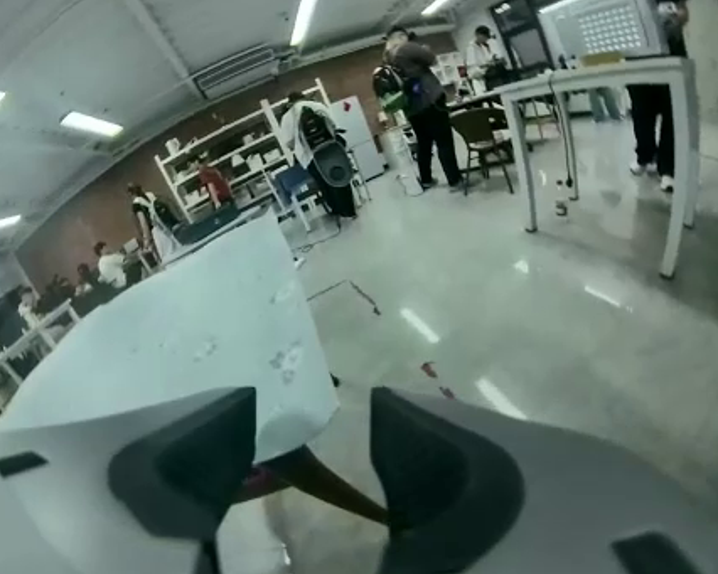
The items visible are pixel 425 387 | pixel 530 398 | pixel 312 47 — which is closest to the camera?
pixel 530 398

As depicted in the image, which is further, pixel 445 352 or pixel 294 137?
pixel 294 137

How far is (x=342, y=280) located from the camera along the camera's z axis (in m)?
1.591

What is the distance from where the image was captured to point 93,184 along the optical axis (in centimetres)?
291.2

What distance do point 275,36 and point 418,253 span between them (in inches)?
157.56

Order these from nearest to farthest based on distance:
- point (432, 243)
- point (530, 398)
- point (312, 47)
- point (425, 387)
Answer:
point (530, 398) → point (425, 387) → point (432, 243) → point (312, 47)

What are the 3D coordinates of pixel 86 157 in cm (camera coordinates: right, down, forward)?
(-483.5, -229.9, 261.3)

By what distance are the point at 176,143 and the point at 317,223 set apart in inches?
109.54

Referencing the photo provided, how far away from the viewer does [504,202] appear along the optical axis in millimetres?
1647

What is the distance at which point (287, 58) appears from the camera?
3174mm

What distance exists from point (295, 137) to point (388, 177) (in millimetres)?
2148

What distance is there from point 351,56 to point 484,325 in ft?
17.222

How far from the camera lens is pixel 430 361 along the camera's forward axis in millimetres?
868

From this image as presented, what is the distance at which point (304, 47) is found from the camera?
3.252m

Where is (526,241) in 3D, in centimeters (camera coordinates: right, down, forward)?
(85.5, -21.2, 119.3)

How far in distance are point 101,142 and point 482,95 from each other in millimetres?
5330

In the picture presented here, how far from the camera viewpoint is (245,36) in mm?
2279

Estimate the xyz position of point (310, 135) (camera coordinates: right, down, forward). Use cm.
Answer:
(-39.9, -137.5, 202.7)

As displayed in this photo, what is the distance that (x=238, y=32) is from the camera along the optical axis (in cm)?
214.0

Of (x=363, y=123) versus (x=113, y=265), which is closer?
(x=113, y=265)

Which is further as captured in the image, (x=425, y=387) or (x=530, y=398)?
(x=425, y=387)

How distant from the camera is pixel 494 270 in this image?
1125 mm

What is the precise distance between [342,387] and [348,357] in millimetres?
144
